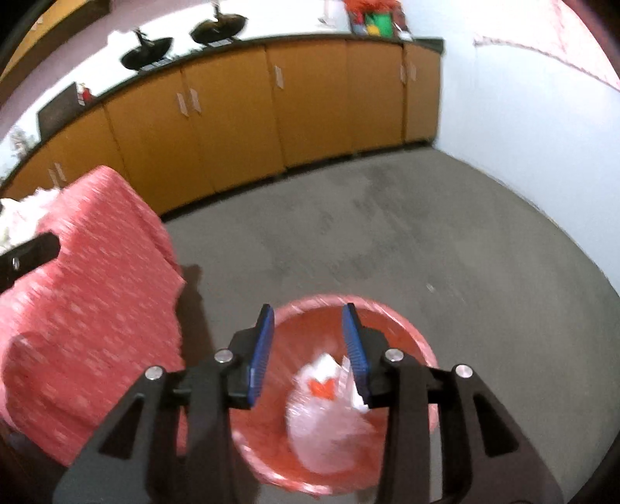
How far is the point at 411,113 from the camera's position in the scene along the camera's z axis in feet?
4.013

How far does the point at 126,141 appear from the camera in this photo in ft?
2.410

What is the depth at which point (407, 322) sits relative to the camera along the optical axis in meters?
0.304

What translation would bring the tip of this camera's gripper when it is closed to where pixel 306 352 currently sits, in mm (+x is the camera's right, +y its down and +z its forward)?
(-4, 131, 248)

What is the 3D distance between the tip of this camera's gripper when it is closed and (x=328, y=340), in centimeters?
27.9

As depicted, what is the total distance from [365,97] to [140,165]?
1195 millimetres

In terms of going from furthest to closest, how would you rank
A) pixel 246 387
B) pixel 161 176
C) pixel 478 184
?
1. pixel 478 184
2. pixel 161 176
3. pixel 246 387

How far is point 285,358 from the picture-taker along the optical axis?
1.168 ft

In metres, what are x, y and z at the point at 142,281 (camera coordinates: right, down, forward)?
(-0.326, 0.056, 0.384)

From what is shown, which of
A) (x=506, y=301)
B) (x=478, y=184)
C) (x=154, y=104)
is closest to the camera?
(x=506, y=301)

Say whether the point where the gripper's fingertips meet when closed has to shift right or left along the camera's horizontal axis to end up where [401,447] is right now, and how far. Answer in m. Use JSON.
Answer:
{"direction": "right", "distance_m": 0.021}

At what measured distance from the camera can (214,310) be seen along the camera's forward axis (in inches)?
27.00

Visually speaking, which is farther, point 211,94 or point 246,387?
point 211,94

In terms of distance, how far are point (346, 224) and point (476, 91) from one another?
1261 millimetres

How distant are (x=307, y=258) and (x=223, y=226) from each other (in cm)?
43.3

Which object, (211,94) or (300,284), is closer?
(300,284)

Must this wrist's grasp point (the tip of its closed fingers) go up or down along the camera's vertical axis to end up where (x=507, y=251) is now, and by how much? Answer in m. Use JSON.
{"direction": "up", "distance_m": 0.045}

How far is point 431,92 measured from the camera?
3.798 ft

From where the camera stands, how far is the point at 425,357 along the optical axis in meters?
0.262

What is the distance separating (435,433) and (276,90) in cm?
134.8

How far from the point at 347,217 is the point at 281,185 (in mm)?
441

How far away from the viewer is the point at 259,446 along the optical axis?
0.264m

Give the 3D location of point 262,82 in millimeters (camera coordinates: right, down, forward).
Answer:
(-206, -761, 850)

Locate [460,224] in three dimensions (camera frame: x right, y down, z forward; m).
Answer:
(0.637, -0.121, 0.849)

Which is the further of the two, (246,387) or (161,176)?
(161,176)

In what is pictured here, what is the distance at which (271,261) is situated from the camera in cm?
81.6

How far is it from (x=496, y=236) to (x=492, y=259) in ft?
0.526
